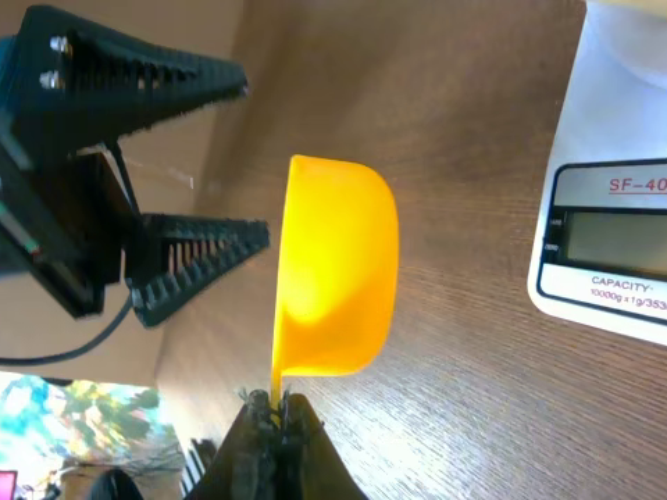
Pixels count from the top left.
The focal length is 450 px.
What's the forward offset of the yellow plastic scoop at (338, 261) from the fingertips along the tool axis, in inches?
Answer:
0.9
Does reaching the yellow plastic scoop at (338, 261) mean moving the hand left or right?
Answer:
right
